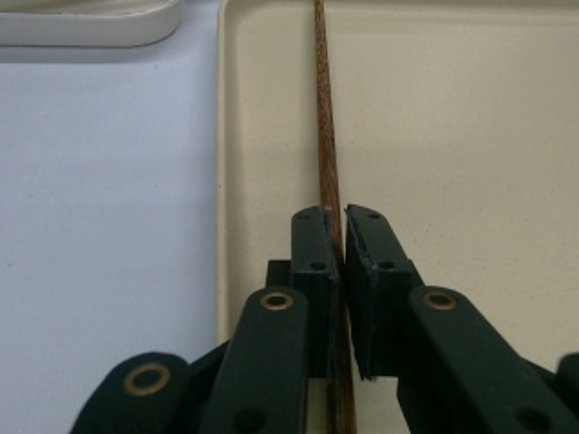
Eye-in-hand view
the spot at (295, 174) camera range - 13.9 centimeters
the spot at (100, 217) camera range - 12.7 centimeters
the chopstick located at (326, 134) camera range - 14.5 centimeters
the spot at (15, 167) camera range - 13.6 centimeters
